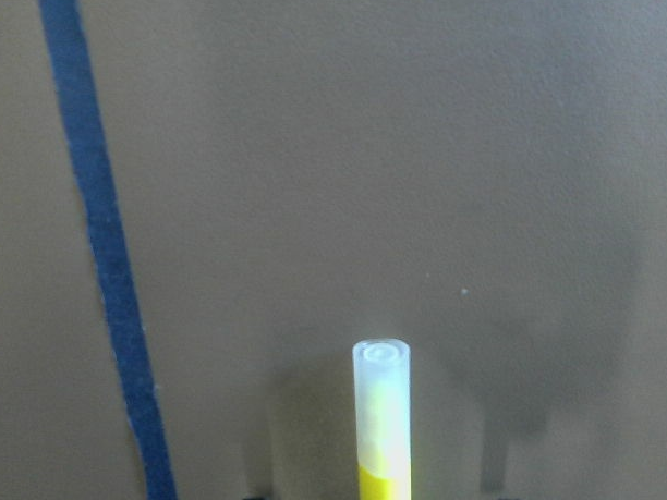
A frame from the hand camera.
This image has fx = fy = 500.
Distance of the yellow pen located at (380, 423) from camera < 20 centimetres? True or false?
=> True
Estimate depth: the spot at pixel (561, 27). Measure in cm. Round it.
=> Estimated at 12 centimetres.
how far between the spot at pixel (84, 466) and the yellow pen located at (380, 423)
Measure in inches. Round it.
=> ~4 inches
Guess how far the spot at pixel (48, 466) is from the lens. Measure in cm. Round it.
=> 16 centimetres or so.
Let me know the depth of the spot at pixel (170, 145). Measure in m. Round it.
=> Maybe 0.13 metres.
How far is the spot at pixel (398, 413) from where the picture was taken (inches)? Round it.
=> Around 6 inches.
